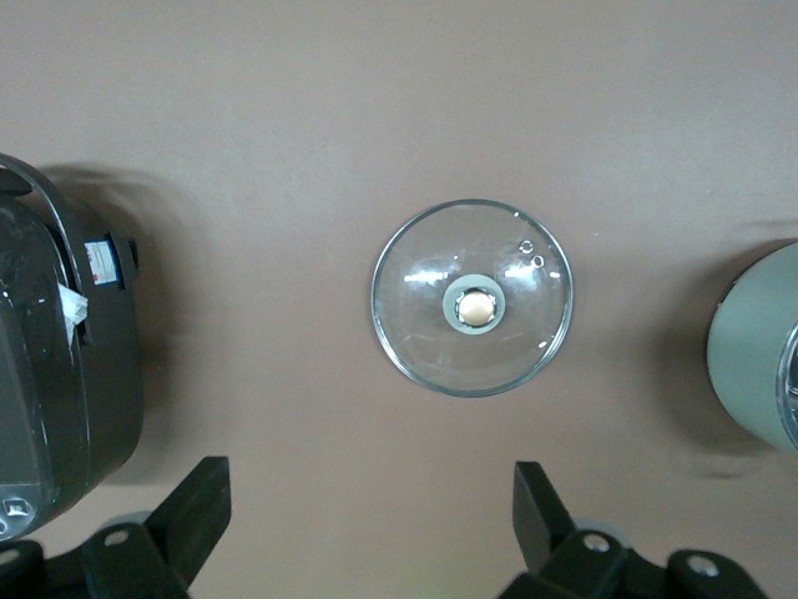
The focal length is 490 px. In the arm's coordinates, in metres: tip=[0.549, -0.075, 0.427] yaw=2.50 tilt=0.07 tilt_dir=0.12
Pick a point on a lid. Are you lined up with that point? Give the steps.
Lid: at (471, 287)
Where the gripper would land: (413, 307)
Offset right in the picture ~ 0.066 m
Offset up in the picture ~ 0.028 m
Picture right, in the arm's axes = (cos(yaw), sin(yaw)) = (cos(2.50), sin(2.50)) = (-0.801, 0.598)
Picture up, in the arm's axes = (-sin(yaw), cos(yaw)) = (-0.598, -0.801)
Move = offset right * picture right + offset up * picture up = 0.066 * (-0.801, 0.598) + 0.028 * (-0.598, -0.801) = (-0.070, 0.017) m
New position = tip + move = (0.549, -0.075) + (-0.070, 0.017) = (0.479, -0.058) m
Length of the move = sqrt((-0.070)**2 + 0.017**2) = 0.072 m
Lined up (within 0.02 m)? 0.072 >= 0.02, so no
